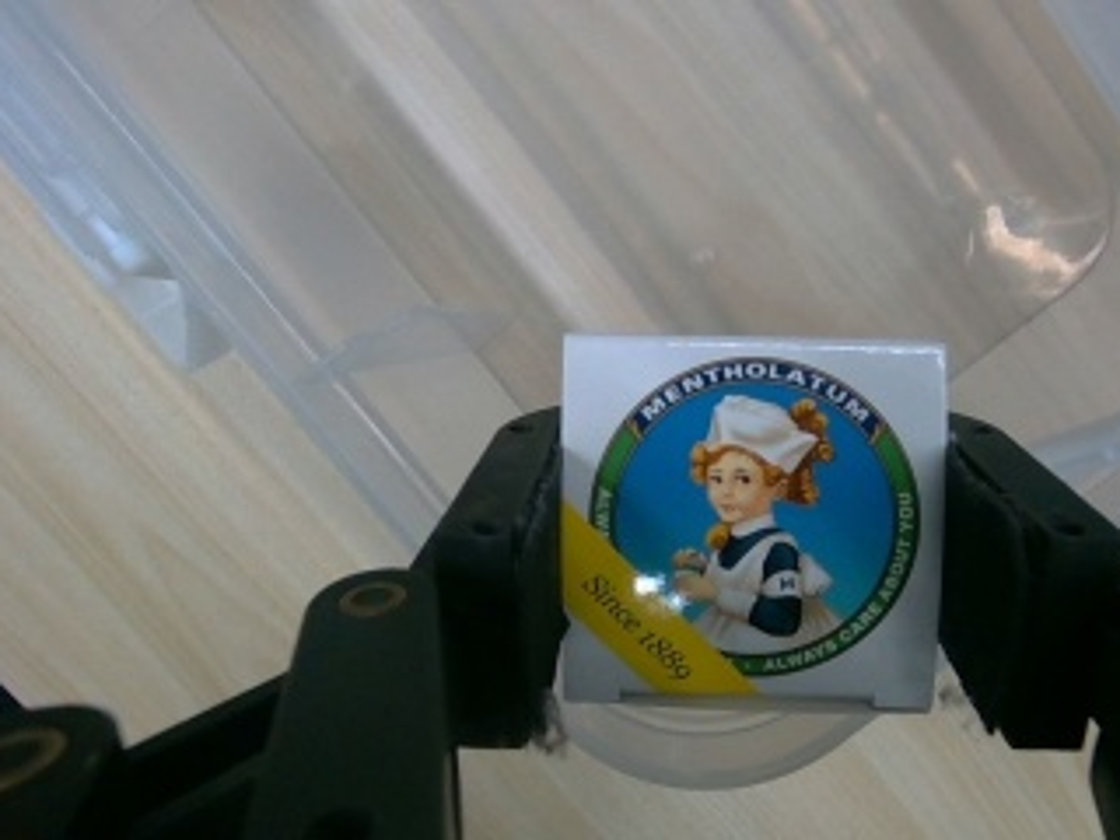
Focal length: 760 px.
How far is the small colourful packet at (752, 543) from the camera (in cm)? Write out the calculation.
Physical size ~ 4.2 cm
Opposite edges: (749, 706), (757, 342)
Size in pixels = sqrt((757 - 749)**2 + (706 - 342)**2) = 364 px
Depth = focal length * physical size / size in pixels = 760 * 4.2 / 364 = 8.8 cm
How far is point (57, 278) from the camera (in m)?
0.212
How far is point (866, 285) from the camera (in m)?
0.219
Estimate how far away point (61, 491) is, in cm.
22.0
